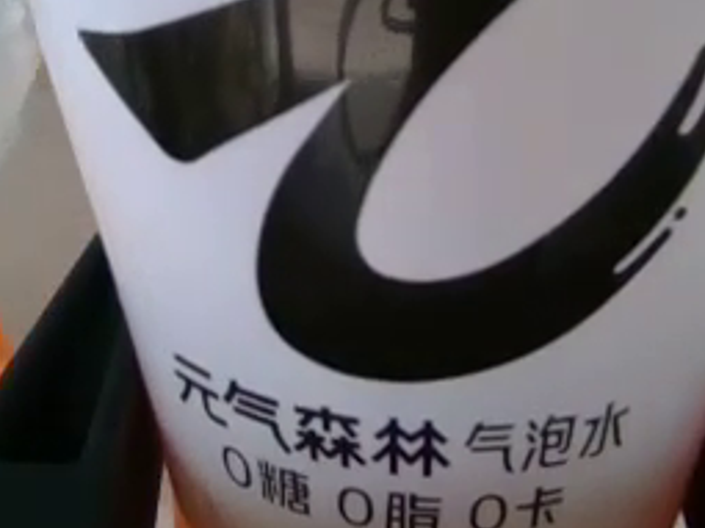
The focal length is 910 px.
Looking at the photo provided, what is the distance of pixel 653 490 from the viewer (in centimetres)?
8.6

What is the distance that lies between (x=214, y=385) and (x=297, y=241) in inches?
0.73

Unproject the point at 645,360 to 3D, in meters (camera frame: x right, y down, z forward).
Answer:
(0.023, 0.008, 0.073)

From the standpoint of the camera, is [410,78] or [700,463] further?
[700,463]

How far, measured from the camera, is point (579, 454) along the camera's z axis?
77mm

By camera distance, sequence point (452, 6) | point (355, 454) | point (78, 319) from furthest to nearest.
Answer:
point (78, 319), point (355, 454), point (452, 6)

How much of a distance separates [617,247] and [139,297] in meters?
0.039

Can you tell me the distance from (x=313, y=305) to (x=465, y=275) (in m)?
0.012

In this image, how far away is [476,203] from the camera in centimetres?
6.1

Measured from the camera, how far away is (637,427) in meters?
0.078

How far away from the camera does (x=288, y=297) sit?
6.7cm

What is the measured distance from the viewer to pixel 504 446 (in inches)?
2.92

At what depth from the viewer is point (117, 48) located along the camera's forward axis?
6.1 centimetres

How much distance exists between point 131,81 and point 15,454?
0.128 feet

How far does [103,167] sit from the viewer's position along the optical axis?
70mm

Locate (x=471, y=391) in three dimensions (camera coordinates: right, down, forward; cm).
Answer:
(0.9, 1.0, 7.1)

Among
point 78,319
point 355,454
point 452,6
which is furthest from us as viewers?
point 78,319

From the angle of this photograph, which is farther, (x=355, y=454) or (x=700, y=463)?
(x=700, y=463)

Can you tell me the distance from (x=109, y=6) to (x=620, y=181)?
3.6cm

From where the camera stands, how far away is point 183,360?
7.7 centimetres

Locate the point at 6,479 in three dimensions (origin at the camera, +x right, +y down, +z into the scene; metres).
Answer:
(-0.030, 0.018, 0.078)
